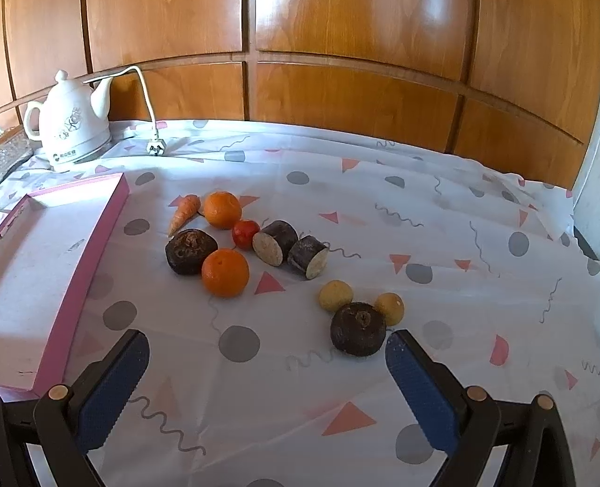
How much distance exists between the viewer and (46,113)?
33.7 cm

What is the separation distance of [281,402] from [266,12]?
53.1 centimetres

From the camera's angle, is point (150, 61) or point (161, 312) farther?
point (150, 61)

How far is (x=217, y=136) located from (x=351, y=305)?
1.328 feet

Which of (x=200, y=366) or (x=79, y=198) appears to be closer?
(x=200, y=366)

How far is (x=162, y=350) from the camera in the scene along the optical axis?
18.4 cm

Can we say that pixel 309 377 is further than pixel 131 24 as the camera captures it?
No

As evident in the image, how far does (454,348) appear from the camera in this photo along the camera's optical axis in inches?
8.21

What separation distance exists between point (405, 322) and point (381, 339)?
46mm

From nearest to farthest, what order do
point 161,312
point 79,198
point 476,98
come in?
point 161,312, point 79,198, point 476,98

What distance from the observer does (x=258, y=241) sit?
0.856 ft

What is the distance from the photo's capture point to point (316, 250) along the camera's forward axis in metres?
0.244

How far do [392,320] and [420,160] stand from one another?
354 millimetres

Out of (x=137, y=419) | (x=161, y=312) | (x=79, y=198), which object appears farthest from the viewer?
(x=79, y=198)

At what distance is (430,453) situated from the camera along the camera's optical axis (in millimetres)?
140

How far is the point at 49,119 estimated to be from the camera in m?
0.342

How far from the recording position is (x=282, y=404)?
0.167m

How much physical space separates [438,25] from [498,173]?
0.958ft

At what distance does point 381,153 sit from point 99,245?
43.4 centimetres

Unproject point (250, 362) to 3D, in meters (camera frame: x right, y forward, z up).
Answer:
(-0.033, 0.188, -0.084)

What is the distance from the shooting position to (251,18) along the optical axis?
0.380 m

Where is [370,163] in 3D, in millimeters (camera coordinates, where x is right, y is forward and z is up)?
(100, 387, 111)

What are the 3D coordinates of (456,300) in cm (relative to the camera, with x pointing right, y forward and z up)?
(15.6, 25.0, -5.5)
